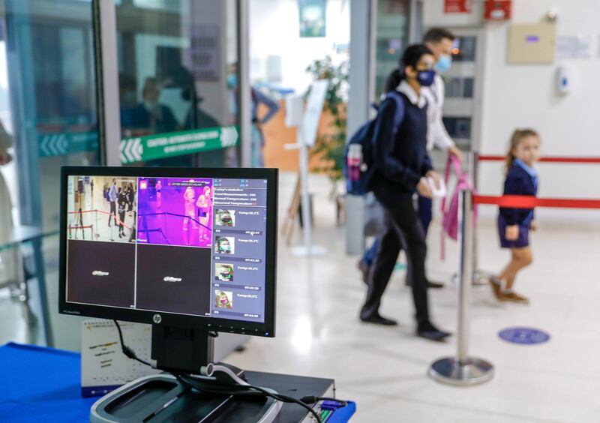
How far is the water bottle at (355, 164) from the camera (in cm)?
392.4
